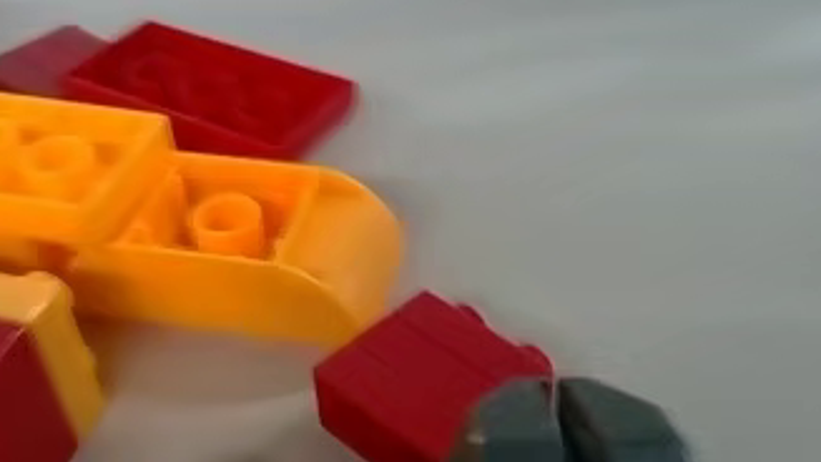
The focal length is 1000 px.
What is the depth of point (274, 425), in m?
0.172
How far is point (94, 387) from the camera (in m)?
0.175
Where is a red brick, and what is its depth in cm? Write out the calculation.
Position in the image: (407, 392)
Edge pixels: (351, 450), (486, 323)
Apparent span = sqrt((486 - 351)^2 + (450 - 323)^2) = 185 px
Actual span: about 3.2 cm
Distance = focal length * actual span / apparent span = 1000 * 3.2 / 185 = 17.3 cm
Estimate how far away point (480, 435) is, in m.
0.081
